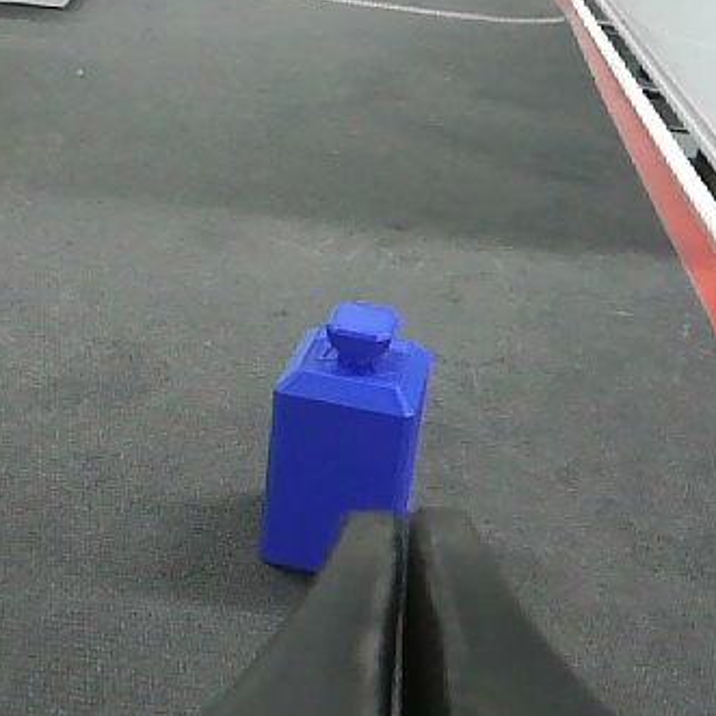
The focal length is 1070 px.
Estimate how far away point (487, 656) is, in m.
0.090
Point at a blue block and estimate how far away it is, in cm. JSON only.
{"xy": [353, 388], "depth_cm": 33.1}
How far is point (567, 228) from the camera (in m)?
0.686
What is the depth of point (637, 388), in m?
0.505
